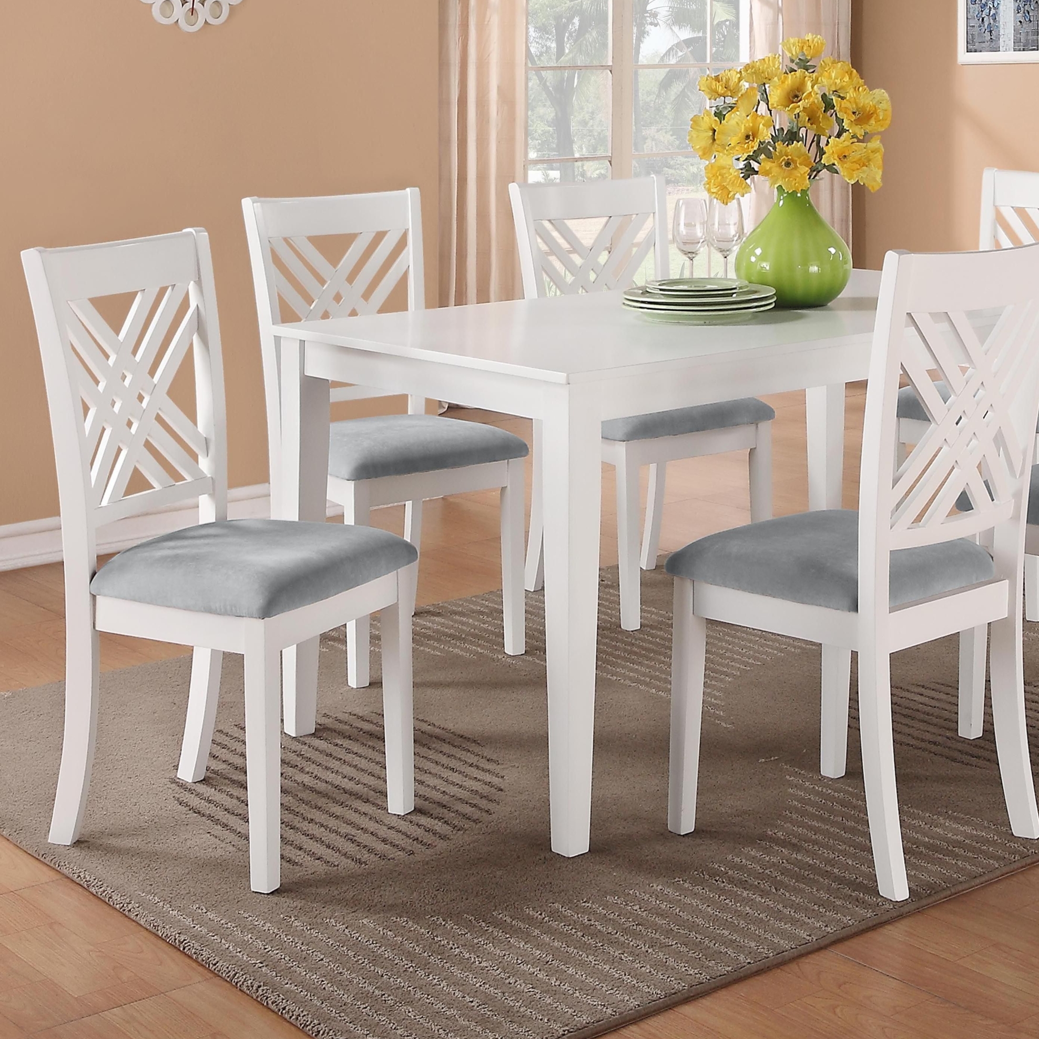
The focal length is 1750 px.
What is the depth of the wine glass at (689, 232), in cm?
322.7
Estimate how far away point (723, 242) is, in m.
3.230
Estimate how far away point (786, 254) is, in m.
3.215
